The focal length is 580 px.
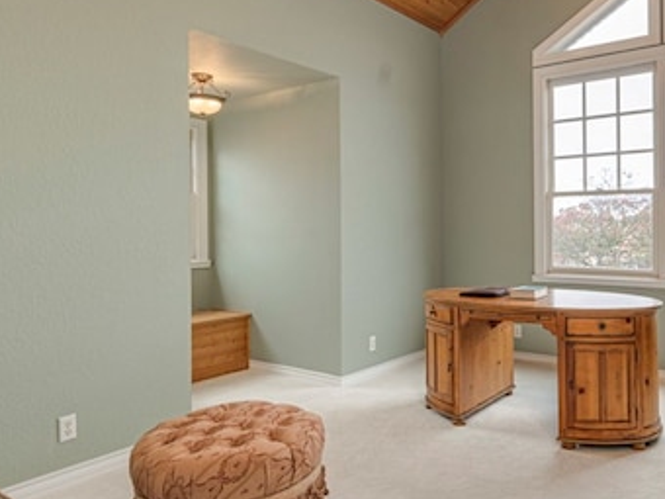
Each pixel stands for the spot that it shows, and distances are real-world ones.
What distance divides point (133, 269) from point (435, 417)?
6.63ft

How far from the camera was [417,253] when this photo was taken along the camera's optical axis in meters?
5.25

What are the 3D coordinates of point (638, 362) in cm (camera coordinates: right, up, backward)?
(168, -63, -294)

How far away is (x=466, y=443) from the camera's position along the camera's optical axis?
10.7 ft

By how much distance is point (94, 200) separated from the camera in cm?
327

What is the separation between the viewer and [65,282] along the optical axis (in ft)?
10.4

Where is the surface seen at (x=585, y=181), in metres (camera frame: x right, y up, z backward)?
(2.13, 0.58, -4.54)

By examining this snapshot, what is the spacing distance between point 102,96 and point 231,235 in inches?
89.4

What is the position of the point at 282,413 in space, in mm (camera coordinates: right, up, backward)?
(-187, -683, -2510)

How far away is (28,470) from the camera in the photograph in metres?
3.07

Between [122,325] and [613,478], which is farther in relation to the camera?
[122,325]

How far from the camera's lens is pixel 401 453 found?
10.5 ft

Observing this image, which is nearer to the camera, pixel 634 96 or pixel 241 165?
pixel 634 96

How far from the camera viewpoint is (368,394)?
171 inches

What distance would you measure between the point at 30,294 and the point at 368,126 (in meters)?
2.72

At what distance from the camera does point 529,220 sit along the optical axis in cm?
485

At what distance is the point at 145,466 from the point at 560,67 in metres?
4.16

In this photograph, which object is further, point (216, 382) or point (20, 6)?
point (216, 382)

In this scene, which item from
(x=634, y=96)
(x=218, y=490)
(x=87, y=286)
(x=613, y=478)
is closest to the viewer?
(x=218, y=490)

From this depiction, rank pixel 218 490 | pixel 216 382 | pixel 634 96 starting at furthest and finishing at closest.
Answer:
pixel 216 382, pixel 634 96, pixel 218 490

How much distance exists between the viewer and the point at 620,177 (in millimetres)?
4332

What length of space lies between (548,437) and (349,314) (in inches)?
74.6

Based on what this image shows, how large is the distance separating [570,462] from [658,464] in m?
0.45
